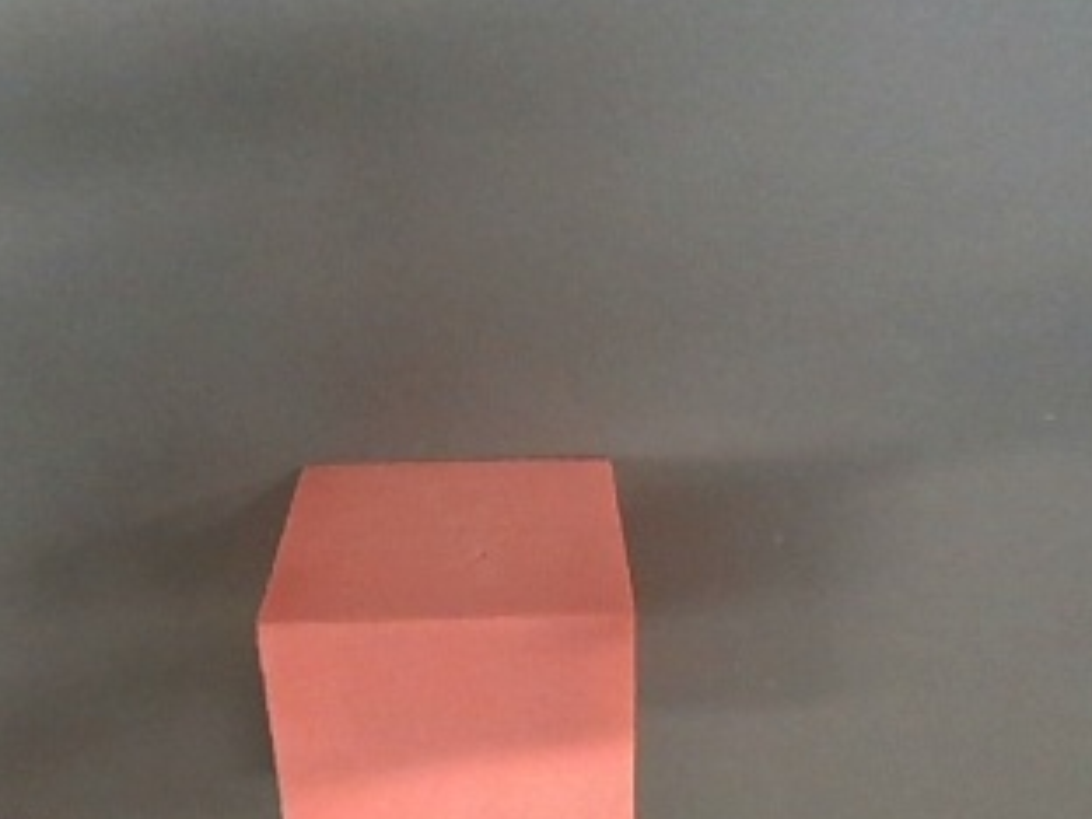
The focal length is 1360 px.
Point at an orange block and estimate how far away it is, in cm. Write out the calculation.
Location: (449, 600)
Edges: (268, 685), (632, 675)
Size in pixels = sqrt((632 - 268)**2 + (685 - 675)**2) = 364 px
Real size ~ 6.1 cm
Depth = focal length * real size / size in pixels = 1360 * 6.1 / 364 = 22.8 cm
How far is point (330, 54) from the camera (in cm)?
24.0
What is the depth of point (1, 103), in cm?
24.3
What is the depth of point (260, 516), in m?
0.278
